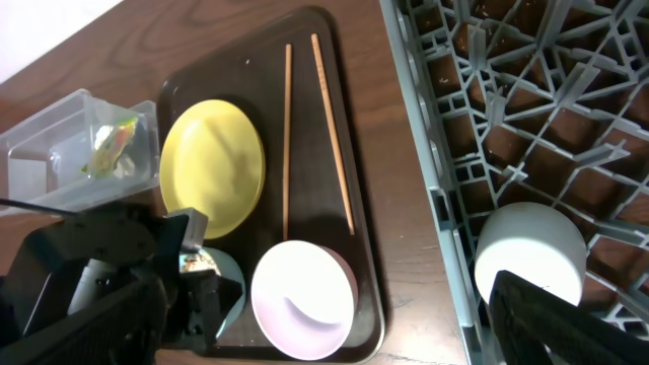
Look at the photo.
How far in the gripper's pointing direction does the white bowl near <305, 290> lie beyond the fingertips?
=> About 22.3 centimetres, forward only.
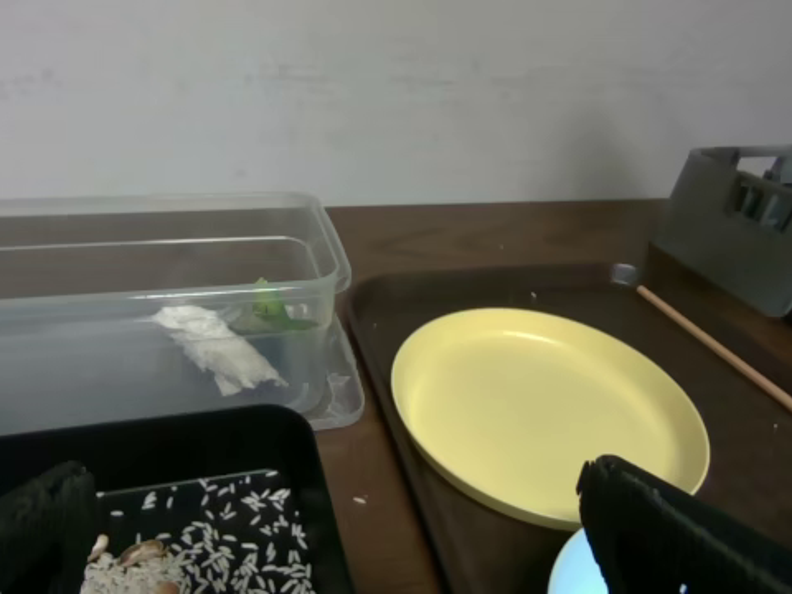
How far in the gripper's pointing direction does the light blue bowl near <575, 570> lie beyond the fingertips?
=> About 7.0 centimetres, forward only.
